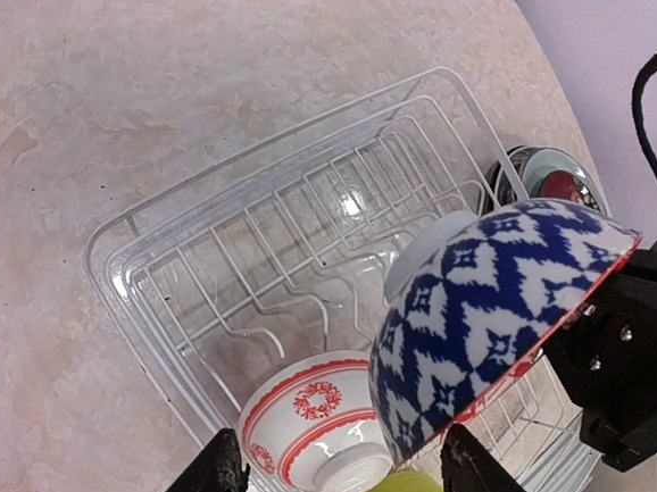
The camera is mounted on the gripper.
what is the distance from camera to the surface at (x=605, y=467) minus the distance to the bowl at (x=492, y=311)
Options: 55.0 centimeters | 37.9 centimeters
37.9 centimeters

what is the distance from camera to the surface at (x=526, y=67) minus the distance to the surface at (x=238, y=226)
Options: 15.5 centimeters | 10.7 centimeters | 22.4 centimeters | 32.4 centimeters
22.4 centimeters

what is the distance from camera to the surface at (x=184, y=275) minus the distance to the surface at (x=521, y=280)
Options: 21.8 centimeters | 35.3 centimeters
21.8 centimeters

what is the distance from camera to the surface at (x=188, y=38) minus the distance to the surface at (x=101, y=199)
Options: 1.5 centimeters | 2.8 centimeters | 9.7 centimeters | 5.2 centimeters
5.2 centimeters

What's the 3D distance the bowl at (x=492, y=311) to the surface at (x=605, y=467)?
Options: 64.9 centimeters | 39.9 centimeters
64.9 centimeters

